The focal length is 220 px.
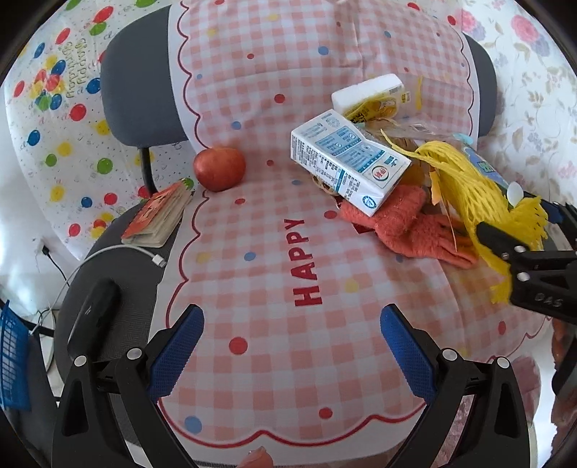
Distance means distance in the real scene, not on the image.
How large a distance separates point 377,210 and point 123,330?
0.282 m

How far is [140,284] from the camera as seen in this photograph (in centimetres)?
20.1

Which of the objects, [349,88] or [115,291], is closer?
[115,291]

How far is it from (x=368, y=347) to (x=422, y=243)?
0.394 feet

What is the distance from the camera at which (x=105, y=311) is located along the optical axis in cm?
15.8

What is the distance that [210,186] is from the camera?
31.0cm

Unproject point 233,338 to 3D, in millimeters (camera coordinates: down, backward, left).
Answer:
(75, -164, 46)

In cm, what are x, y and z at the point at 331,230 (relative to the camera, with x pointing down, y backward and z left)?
(-1.6, -23.4, -4.3)

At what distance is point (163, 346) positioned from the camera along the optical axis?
0.228ft

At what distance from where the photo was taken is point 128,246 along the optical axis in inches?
9.17

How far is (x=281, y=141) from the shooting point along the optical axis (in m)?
0.325

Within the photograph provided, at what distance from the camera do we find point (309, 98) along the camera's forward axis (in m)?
0.270

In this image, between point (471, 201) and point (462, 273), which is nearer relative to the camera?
point (471, 201)

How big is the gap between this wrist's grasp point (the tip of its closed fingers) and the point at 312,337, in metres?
0.049

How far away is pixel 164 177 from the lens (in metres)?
0.472

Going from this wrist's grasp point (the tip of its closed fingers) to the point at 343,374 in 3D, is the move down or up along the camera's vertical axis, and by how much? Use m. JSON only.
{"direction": "down", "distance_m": 0.058}

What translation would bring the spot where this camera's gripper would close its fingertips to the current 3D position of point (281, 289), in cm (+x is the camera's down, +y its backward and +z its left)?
(0.4, -6.2, 0.8)

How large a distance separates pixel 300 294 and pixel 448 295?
14.2 cm

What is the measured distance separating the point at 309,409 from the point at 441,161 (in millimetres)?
221

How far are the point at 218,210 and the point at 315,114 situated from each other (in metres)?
0.200

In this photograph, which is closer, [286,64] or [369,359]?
[369,359]

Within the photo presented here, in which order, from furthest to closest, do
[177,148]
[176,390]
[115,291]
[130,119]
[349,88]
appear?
[177,148] > [130,119] > [349,88] > [115,291] > [176,390]

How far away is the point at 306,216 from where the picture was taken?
25.7cm

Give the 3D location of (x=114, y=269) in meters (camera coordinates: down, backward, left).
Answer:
(0.030, -0.210, 0.218)

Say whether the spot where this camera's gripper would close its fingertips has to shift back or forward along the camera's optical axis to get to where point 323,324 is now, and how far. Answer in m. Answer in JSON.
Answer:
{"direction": "forward", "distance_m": 0.035}

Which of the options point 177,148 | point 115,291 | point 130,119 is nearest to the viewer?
point 115,291
